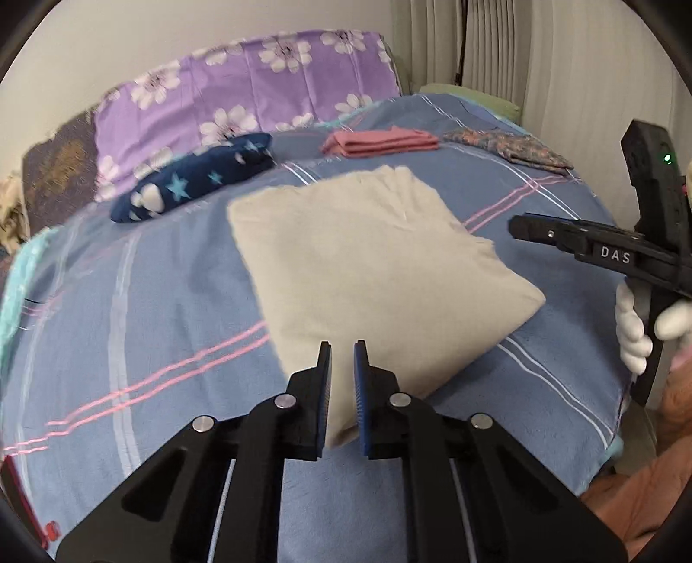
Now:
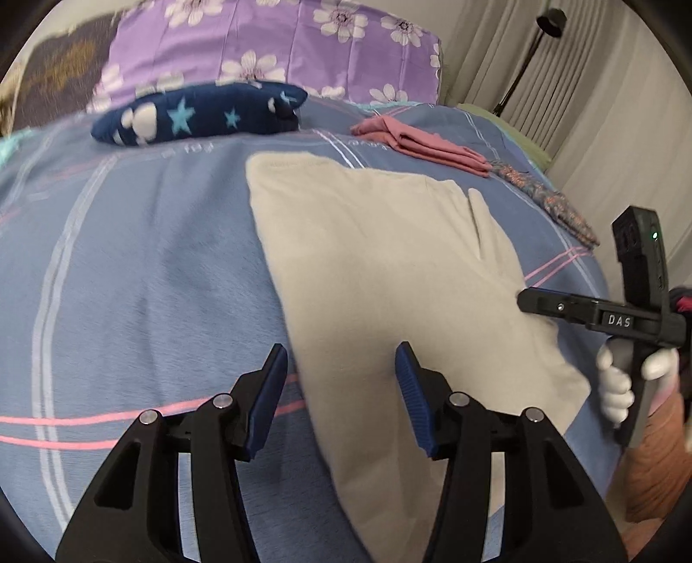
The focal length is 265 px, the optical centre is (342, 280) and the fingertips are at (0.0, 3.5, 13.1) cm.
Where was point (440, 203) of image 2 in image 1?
[373, 188]
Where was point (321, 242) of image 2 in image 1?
[285, 250]
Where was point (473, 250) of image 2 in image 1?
[401, 215]
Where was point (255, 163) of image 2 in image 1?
[232, 207]
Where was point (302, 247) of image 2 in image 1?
[272, 258]
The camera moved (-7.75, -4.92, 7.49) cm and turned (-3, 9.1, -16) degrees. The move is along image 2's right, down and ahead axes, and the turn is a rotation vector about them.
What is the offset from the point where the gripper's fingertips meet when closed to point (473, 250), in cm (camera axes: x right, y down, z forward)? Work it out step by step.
In image 1: (401, 215)
Lens distortion: too large to triangulate
Depth by eye ≈ 21.4 cm
Right of the camera ≈ 11.6 cm
Down from the camera ≈ -2.7 cm
From the fingertips = (right, down, depth) − fingertips = (11.6, -2.7, 21.4) − (0.0, 3.5, 13.1) = (11.6, -6.2, 8.3) cm
Between the fingers? no
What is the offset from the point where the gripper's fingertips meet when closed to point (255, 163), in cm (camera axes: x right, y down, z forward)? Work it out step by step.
In image 1: (232, 207)
Lens distortion: large, but it has little effect on this depth
Without the rotation = (232, 207) rotated by (3, -9.1, 16) degrees = (206, 149)
Disparity in x = 206 − 255 = -49 px
Pixels from centre = 206 − 342 = -136 px
Depth = (focal length × move right − pixels from centre × move ahead) / disparity = (265 × (-7.75) − (-136) × 7.49) / (-49) = (-2053.75 − (-1018.64)) / (-49) = -1035.11 / (-49) = 21.1 cm
Right of the camera ≈ -7.7 cm
Down from the camera ≈ -10.3 cm
From the fingertips = (right, down, depth) − fingertips = (-7.7, -10.3, 21.1) − (0.0, 3.5, 13.1) = (-7.7, -13.8, 8.0) cm
Between the fingers? no
